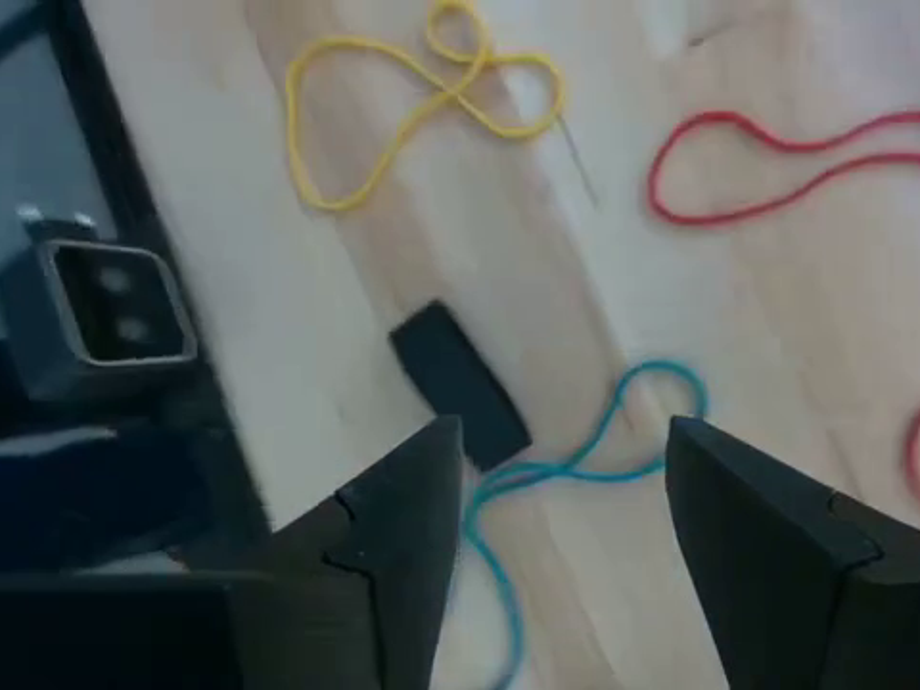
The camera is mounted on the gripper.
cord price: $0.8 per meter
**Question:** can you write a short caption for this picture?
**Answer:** colorful cords and a black block lie on a light wooden surface below a robot gripper.

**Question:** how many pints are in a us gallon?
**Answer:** there are 8 pints in a us gallon.

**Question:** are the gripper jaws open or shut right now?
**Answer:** open

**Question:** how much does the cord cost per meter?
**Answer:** $0.8 per meter

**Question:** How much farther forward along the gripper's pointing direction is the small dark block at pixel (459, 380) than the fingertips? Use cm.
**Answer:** 8.4

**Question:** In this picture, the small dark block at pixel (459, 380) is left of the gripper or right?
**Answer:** left

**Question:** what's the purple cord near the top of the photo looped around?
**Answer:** that cord is yellow, and it only loops over itself

